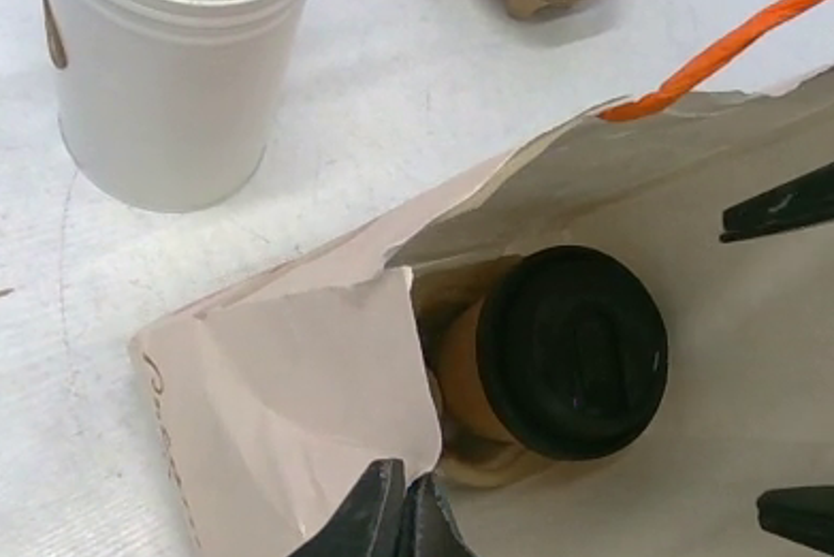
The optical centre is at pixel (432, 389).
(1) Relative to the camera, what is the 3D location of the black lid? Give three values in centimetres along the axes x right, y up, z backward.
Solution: (5.2, 1.5, -31.1)
